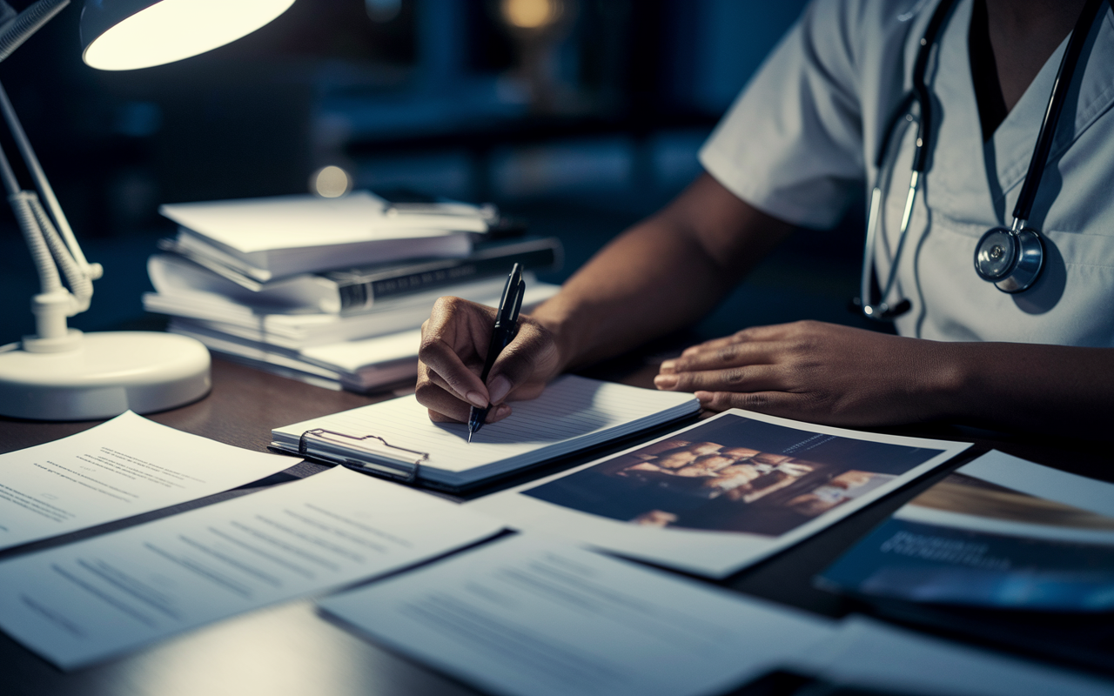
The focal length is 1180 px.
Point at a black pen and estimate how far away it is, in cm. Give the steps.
Pixel: (499, 337)
Opposite edges: (468, 440), (521, 266)
Apparent size = √((521 − 468)² + (440 − 266)²) = 182 px
Real size ≈ 13.1 cm
Depth = focal length × real size / apparent size = 1180 × 13.1 / 182 = 84.9 cm
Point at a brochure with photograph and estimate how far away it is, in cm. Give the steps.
Pixel: (719, 489)
Opposite edges: (478, 507), (968, 445)
Apparent size = √((968 − 478)² + (507 − 445)²) = 494 px
Real size ≈ 28.5 cm
Depth = focal length × real size / apparent size = 1180 × 28.5 / 494 = 68.1 cm
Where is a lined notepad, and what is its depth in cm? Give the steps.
Pixel: (501, 438)
Opposite edges: (274, 445), (699, 409)
Apparent size = √((699 − 274)² + (445 − 409)²) = 427 px
Real size ≈ 28.3 cm
Depth = focal length × real size / apparent size = 1180 × 28.3 / 427 = 78.2 cm
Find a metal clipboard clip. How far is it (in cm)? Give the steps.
Pixel: (369, 445)
Opposite edges: (298, 438), (420, 466)
Apparent size = √((420 − 298)² + (466 − 438)²) = 125 px
Real size ≈ 7.7 cm
Depth = focal length × real size / apparent size = 1180 × 7.7 / 125 = 72.7 cm
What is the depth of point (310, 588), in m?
0.589
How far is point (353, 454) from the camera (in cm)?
73.2
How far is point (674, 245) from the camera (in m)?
1.119
